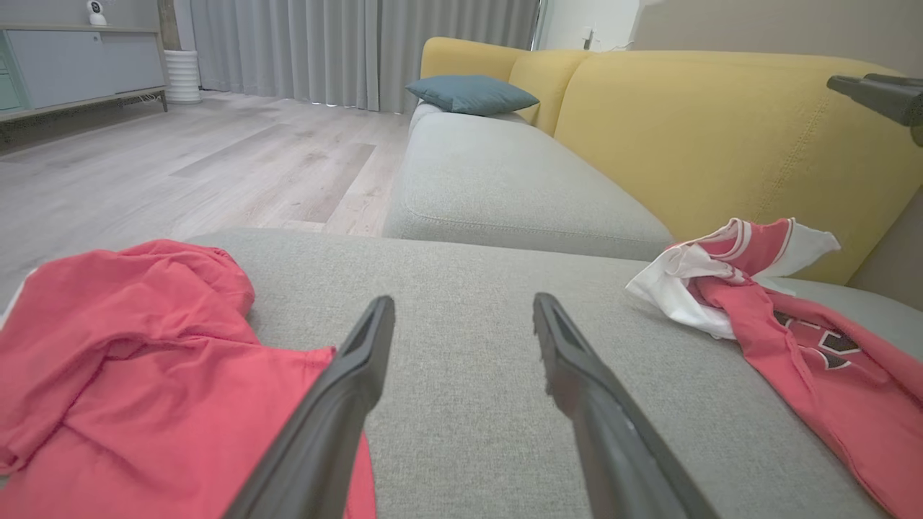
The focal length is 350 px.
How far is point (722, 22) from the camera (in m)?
1.048
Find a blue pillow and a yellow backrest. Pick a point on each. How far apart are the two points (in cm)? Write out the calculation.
Blue pillow: pixel (463, 94), depth ≈ 151.6 cm
Yellow backrest: pixel (719, 132), depth ≈ 64.6 cm
Offset across the image ≈ 70.2 cm
Depth offset = 151.6 - 64.6 = 87.0 cm
Total distance = sqrt(offset across the image^2 + depth offset^2) = sqrt(70.2^2 + 87.0^2) = 111.8 cm
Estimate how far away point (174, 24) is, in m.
2.401
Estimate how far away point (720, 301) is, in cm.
30.6
